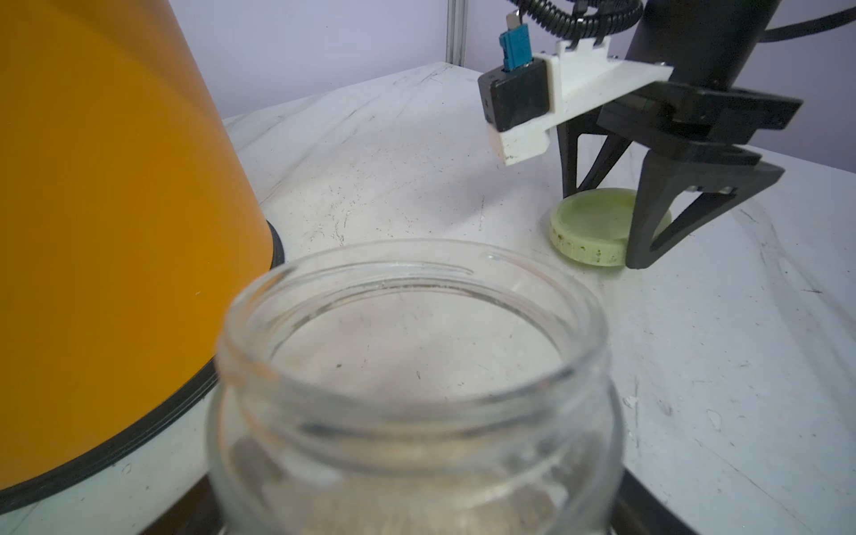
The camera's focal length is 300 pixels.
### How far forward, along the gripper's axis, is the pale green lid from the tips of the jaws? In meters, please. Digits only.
0.167

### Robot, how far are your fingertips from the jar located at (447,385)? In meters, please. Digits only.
0.077

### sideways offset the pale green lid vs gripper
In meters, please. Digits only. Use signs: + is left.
-0.135

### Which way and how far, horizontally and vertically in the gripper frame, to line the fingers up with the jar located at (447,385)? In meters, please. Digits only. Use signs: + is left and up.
[-0.015, -0.046]

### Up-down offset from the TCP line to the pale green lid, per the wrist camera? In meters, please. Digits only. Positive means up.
+0.009

